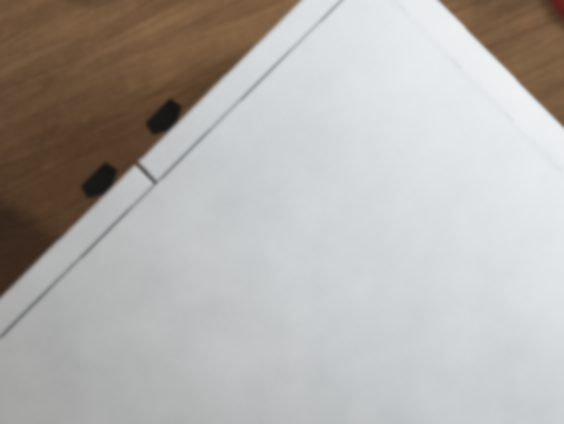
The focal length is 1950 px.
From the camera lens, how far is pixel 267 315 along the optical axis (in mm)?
1008

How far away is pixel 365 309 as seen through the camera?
1009mm

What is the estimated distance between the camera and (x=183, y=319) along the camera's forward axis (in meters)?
1.007

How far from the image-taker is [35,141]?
157.8 cm

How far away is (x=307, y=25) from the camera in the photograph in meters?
1.008

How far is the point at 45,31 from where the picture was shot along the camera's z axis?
1578 millimetres

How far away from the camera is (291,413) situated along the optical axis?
100.8cm

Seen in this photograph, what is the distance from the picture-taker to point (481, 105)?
1.011m
